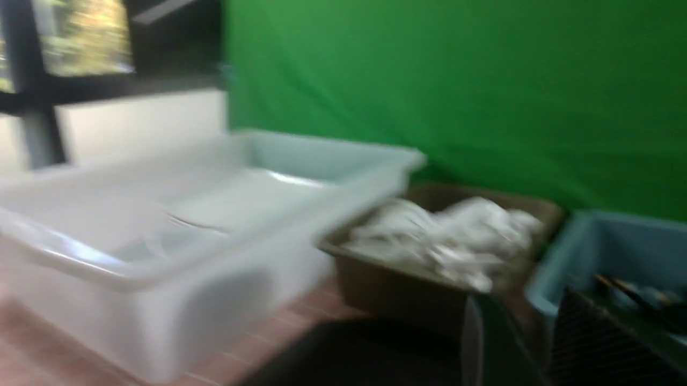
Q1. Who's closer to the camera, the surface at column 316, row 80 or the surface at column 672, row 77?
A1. The surface at column 672, row 77

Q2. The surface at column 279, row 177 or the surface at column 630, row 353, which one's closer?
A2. The surface at column 630, row 353

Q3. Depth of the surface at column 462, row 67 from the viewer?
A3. 71.3 cm

